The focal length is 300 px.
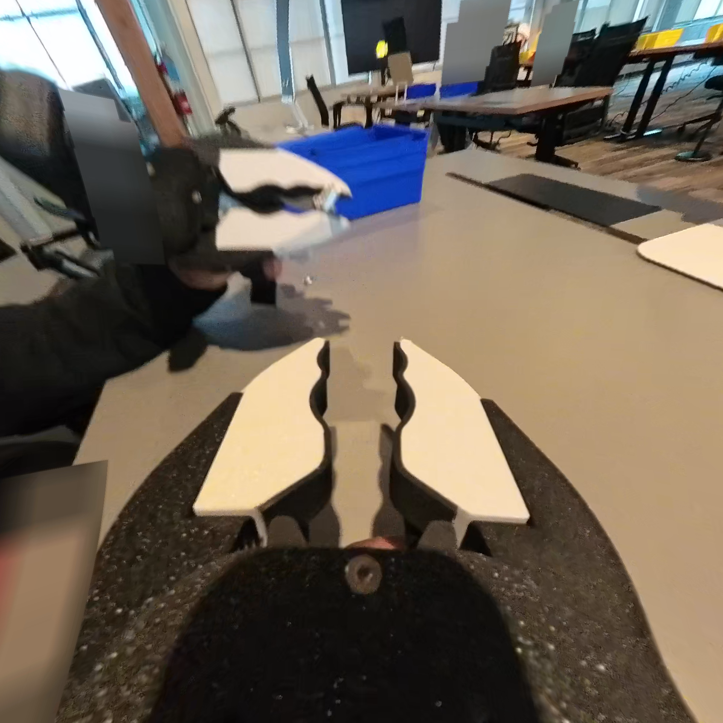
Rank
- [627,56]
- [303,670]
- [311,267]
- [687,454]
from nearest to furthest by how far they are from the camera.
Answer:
[303,670], [687,454], [311,267], [627,56]

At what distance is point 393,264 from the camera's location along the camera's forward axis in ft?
1.271

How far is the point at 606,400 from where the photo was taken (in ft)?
0.683

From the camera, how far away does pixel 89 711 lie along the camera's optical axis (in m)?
0.036

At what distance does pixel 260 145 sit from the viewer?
0.677 ft

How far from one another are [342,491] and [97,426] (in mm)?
215

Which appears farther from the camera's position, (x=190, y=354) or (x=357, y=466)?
(x=190, y=354)

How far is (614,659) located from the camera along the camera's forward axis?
0.133ft

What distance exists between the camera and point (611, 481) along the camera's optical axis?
0.559 feet

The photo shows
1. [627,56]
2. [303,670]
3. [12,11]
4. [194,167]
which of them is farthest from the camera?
[12,11]

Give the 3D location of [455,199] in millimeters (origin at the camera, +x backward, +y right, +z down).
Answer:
(-529, 164, -283)

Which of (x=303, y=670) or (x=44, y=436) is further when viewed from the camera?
(x=44, y=436)

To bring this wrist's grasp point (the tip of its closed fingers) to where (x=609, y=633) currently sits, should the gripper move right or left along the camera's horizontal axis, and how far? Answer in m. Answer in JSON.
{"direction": "right", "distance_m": 0.038}

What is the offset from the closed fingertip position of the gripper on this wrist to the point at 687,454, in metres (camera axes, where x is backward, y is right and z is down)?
(-0.033, 0.190, 0.065)

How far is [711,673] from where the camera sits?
11.7 centimetres

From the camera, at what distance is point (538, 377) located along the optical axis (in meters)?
0.229

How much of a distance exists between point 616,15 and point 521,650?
805.1 centimetres

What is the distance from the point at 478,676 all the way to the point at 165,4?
7066 mm

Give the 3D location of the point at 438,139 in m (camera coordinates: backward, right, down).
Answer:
(-3.726, 0.946, -2.722)

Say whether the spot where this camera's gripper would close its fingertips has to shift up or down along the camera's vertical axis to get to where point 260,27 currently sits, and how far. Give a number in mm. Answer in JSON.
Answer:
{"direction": "up", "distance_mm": 5449}

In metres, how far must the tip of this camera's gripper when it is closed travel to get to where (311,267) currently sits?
0.299

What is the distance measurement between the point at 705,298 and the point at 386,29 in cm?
390.0

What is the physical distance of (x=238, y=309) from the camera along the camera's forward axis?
1.163ft

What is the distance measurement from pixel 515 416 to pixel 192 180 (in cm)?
27.4

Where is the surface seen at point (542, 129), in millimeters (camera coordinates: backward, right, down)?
(-2194, 1306, -1679)

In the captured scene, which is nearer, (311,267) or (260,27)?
(311,267)

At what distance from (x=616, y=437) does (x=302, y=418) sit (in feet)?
0.678
